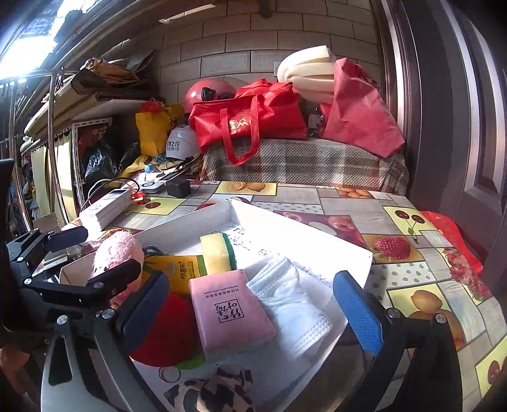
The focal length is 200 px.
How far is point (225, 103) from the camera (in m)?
0.60
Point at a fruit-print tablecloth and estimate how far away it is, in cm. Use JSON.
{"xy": [396, 247], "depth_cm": 26.2}
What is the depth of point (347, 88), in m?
0.48
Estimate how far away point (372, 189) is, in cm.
54.9
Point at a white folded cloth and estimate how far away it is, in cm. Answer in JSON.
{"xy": [292, 304], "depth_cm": 13.2}
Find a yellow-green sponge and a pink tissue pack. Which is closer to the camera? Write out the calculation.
Yellow-green sponge: at (217, 254), depth ≈ 17.7 cm
Pink tissue pack: at (228, 314), depth ≈ 12.5 cm
Compare the depths: 12.5 < 17.7
Closer to the camera: pink tissue pack
